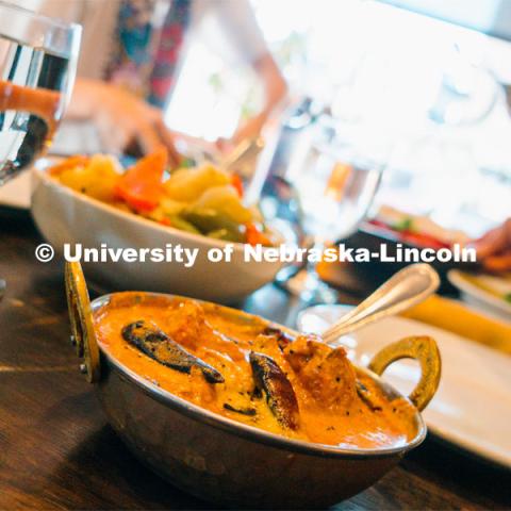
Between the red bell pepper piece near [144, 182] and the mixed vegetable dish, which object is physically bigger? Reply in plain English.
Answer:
Between the mixed vegetable dish and the red bell pepper piece near [144, 182], the physically larger object is the mixed vegetable dish.
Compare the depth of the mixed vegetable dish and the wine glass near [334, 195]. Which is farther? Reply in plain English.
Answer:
Of the mixed vegetable dish and the wine glass near [334, 195], the more remote from the camera is the wine glass.
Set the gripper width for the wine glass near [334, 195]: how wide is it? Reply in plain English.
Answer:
To fit around the wine glass near [334, 195], the fingers should spread 7.1 cm.
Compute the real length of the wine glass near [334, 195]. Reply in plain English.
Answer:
Taking its longest dimension, the wine glass near [334, 195] measures about 15.1 cm.
